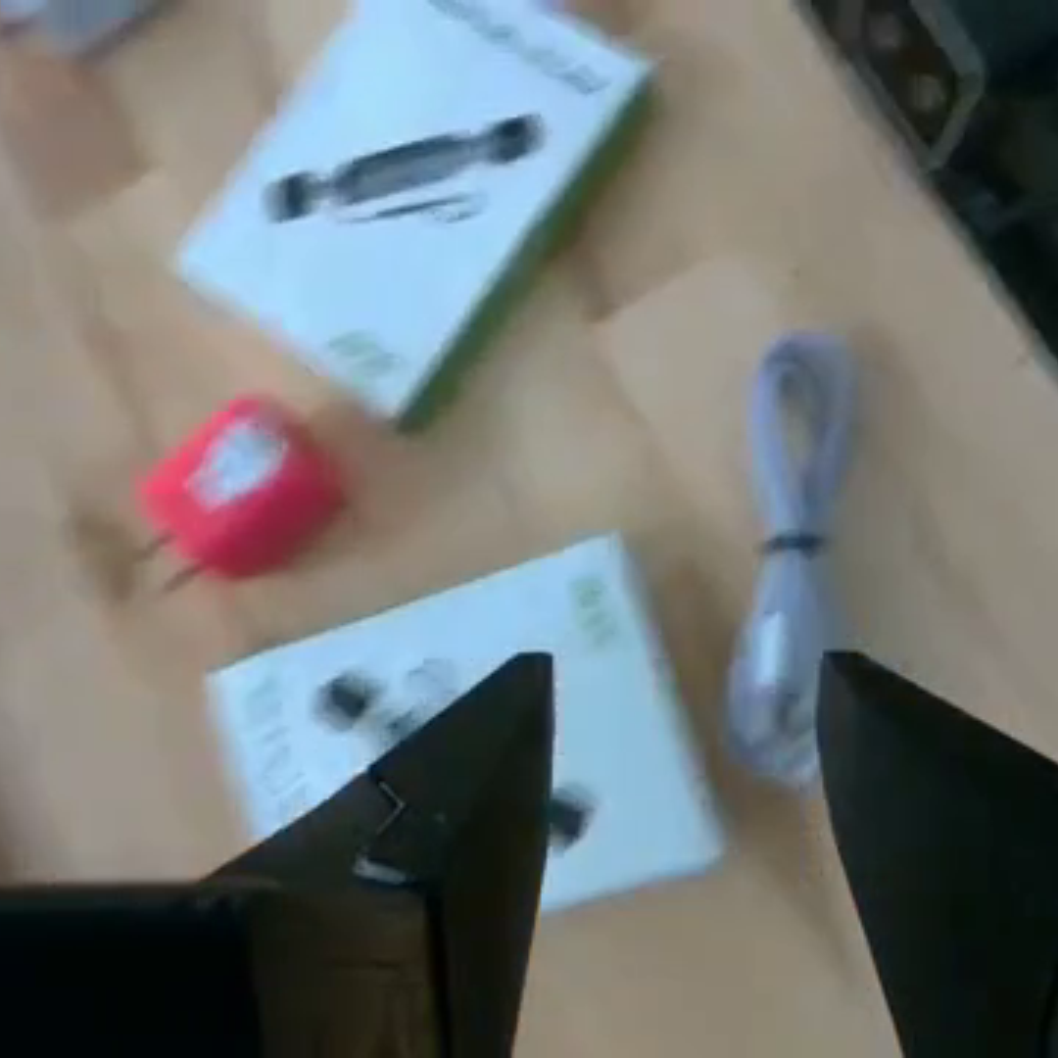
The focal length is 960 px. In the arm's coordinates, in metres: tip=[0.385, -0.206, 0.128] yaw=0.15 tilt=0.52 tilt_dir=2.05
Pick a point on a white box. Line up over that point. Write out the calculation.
White box: pixel (430, 151)
Going straight down, the gripper lands at: (759, 688)
Error right in the image: about -0.085 m
Error up in the image: about 0.147 m
Image right, in the arm's axes = (cos(yaw), sin(yaw)) = (cos(0.15), sin(0.15)) = (0.989, 0.149)
Image up, in the arm's axes = (-sin(yaw), cos(yaw)) = (-0.149, 0.989)
Move = error right * image right + error up * image up = -0.085 * (0.989, 0.149) + 0.147 * (-0.149, 0.989) = (-0.106, 0.133) m
Target = tip + move = (0.385, -0.206) + (-0.106, 0.133) = (0.279, -0.073) m
Distance to move = sqrt((-0.106)^2 + 0.133^2) = 0.170 m
Lined up before moving (within 0.02 m)? 0.170 >= 0.02, so no
